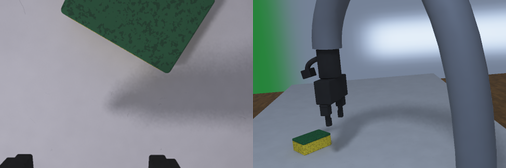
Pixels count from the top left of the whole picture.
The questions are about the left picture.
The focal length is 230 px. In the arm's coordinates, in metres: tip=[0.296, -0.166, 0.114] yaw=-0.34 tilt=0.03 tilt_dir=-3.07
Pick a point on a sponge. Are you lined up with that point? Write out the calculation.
Sponge: at (141, 15)
Spot straight below the gripper: (100, 116)
Error right in the picture: about 0.031 m
Error up in the picture: about 0.087 m
Picture right, in the arm's axes = (cos(yaw), sin(yaw)) = (cos(-0.34), sin(-0.34)) = (0.943, -0.333)
Picture up, in the arm's axes = (-sin(yaw), cos(yaw)) = (0.333, 0.943)
Move = error right * picture right + error up * picture up = 0.031 * (0.943, -0.333) + 0.087 * (0.333, 0.943) = (0.058, 0.072) m
Target = tip + move = (0.296, -0.166) + (0.058, 0.072) = (0.354, -0.094) m
Distance to move = sqrt(0.058^2 + 0.072^2) = 0.092 m
Lined up (within 0.02 m)? 0.092 >= 0.02, so no
